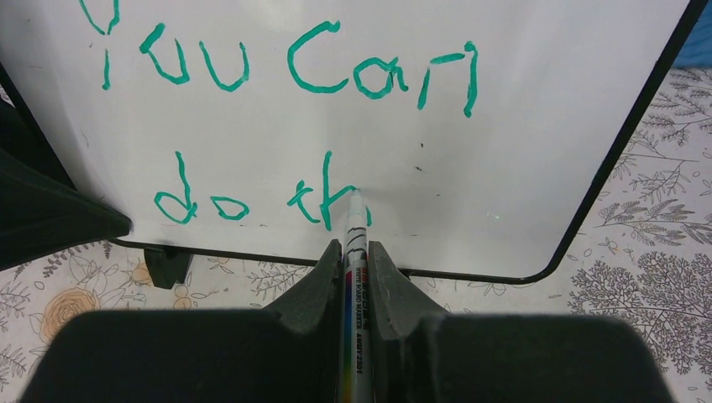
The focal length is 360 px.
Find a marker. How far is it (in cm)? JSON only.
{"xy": [354, 374], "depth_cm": 9.2}
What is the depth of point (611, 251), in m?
0.259
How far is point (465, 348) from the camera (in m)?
0.032
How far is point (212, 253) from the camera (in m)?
0.245
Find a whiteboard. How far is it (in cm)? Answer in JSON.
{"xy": [470, 151], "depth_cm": 18.2}
